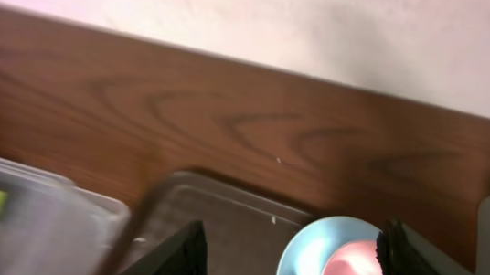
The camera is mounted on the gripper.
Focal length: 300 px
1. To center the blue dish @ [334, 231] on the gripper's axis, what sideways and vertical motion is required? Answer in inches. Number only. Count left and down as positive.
[-1.7, 5.2]
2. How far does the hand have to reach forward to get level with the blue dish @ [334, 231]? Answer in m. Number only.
0.149
